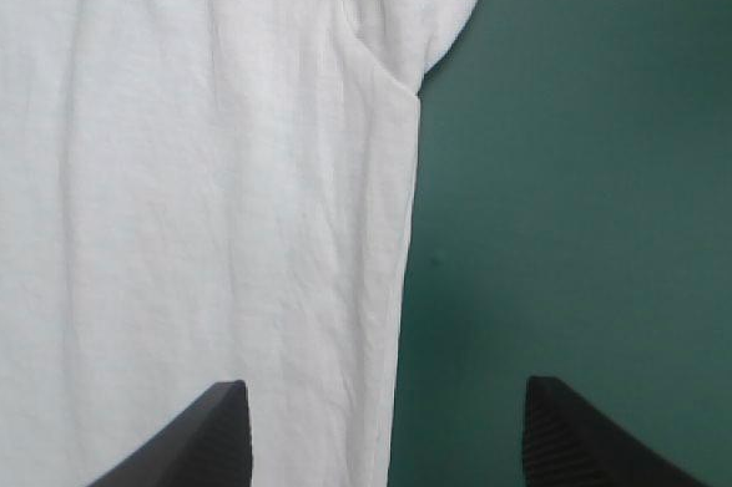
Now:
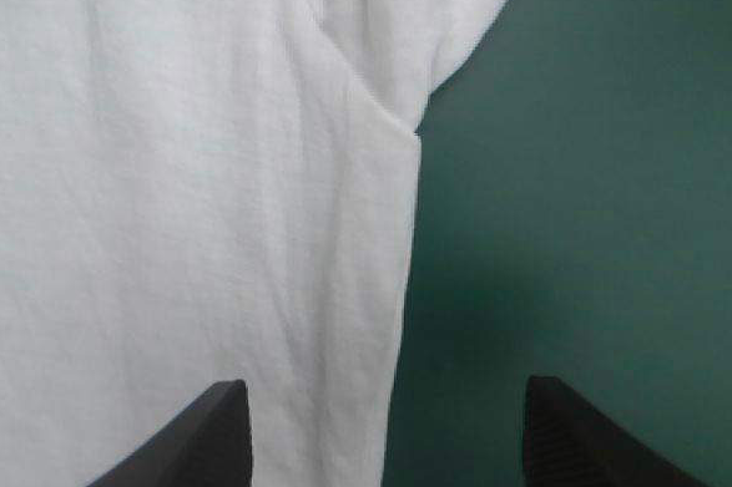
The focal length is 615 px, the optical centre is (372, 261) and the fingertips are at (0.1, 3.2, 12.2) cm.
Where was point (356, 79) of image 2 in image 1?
[379, 66]
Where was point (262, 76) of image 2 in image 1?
[319, 70]
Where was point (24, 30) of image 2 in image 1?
[169, 46]
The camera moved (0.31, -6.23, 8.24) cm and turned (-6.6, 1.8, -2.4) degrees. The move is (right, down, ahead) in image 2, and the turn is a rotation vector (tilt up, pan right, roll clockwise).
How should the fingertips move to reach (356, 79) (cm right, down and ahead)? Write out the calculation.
Same point in image 1: (379, 66)
Lens distortion: small
With the camera's turn undone = (379, 66) rotated by (6.6, -1.8, 2.4) degrees = (370, -15)
Disparity in y = -15 - 79 = -94 px
Pixels from centre = -15 - 261 = -276 px
Depth = (focal length · move down - pixels from centre · move ahead) / disparity = (615 · (-6.23) - (-276) · 8.24) / (-94) = (-3831.45 - (-2274.24)) / (-94) = -1557.21 / (-94) = 16.6 cm
Right of the camera = (x - centre x) · depth / focal length = (356 - 372) · 16.6 / 615 = -0.4 cm
Down from the camera = (y - centre y) · depth / focal length = (79 - 261) · 16.6 / 615 = -4.9 cm
Offset = (right, down, depth) - fingertips = (-0.4, -4.9, 16.6) - (0.1, 3.2, 12.2) = (-0.5, -8.1, 4.4) cm
Would closing now pinch that exact spot? no
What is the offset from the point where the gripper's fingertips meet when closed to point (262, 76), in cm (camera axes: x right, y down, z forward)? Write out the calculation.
Same point in image 1: (319, 70)
Lens distortion: small
With the camera's turn undone = (319, 70) rotated by (6.6, -1.8, 2.4) degrees = (307, -14)
Disparity in y = -14 - 76 = -90 px
Pixels from centre = -14 - 261 = -275 px
Depth = (focal length · move down - pixels from centre · move ahead) / disparity = (615 · (-6.23) - (-275) · 8.24) / (-90) = (-3831.45 - (-2266)) / (-90) = -1565.45 / (-90) = 17.4 cm
Right of the camera = (x - centre x) · depth / focal length = (262 - 372) · 17.4 / 615 = -3.1 cm
Down from the camera = (y - centre y) · depth / focal length = (76 - 261) · 17.4 / 615 = -5.2 cm
Offset = (right, down, depth) - fingertips = (-3.1, -5.2, 17.4) - (0.1, 3.2, 12.2) = (-3.2, -8.4, 5.2) cm
Would closing now pinch that exact spot? no
